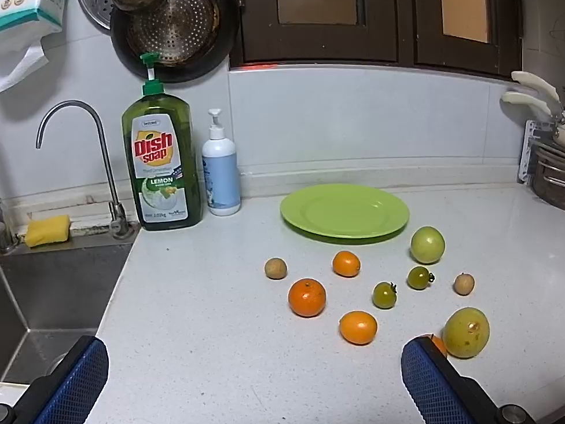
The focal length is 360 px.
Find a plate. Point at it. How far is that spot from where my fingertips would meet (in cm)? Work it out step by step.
Where the fingertips would meet: at (253, 330), depth: about 13.1 cm
Plate: at (337, 211), depth: about 60.8 cm
Forward = object depth - fingertip depth = 60.8 - 13.1 = 47.7 cm
Right of the fingertips: about 14.6 cm
Down from the fingertips: about -8.0 cm
Straight-line distance = sqrt(forward^2 + right^2 + down^2) = sqrt(47.7^2 + 14.6^2 + (-8.0)^2) = 50.5 cm
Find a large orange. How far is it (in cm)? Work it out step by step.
Position in the image: (308, 295)
Edge pixels: (307, 278), (307, 317)
Apparent span = 317 - 278 = 39 px
Physical span: about 4.1 cm
Distance = focal length * physical span / apparent span = 360 * 4.1 / 39 = 37.8 cm
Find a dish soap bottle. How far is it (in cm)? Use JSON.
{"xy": [157, 122], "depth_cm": 50.9}
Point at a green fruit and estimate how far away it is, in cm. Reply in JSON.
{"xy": [466, 334], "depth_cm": 28.0}
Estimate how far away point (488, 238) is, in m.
0.50
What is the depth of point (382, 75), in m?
0.62
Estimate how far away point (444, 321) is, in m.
0.35
